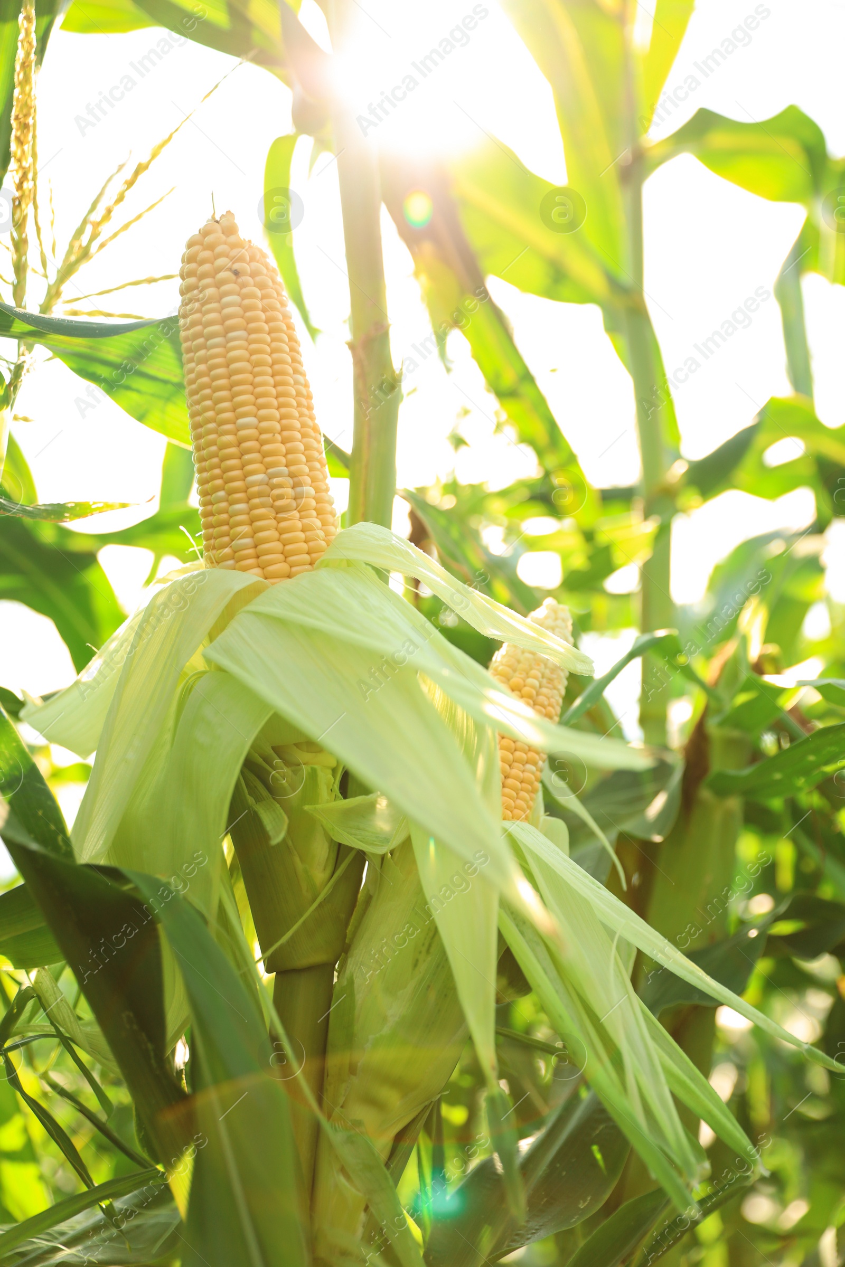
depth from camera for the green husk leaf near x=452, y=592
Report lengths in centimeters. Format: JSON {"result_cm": 34.5}
